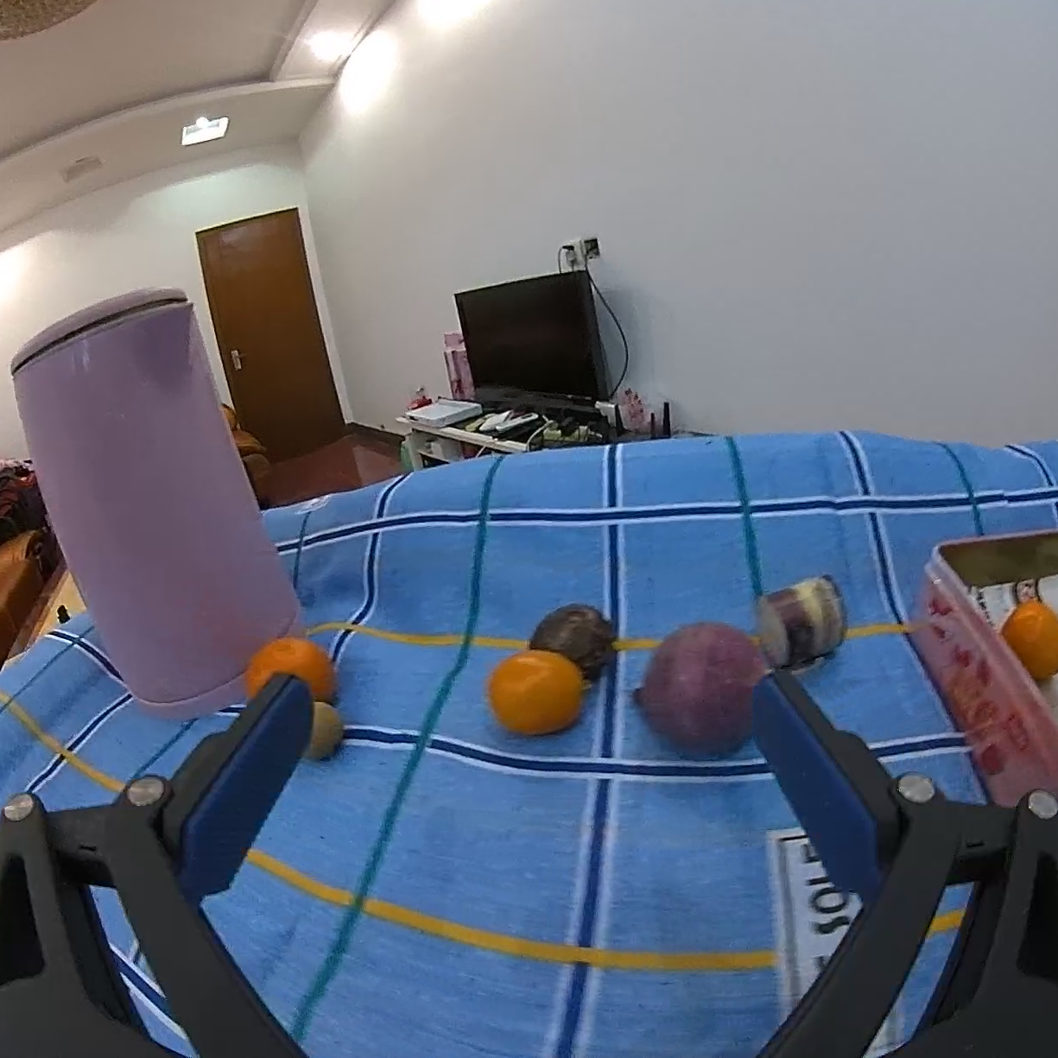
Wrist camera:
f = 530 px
Dragging the mouse pointer from the purple round fruit at [706, 669] to the orange fruit at [533, 689] in this image, which way would it move, left or right? -> left
To lose sight of the purple round fruit at [706, 669] as quickly as possible by panning, which way should the camera go, right or left? -> left
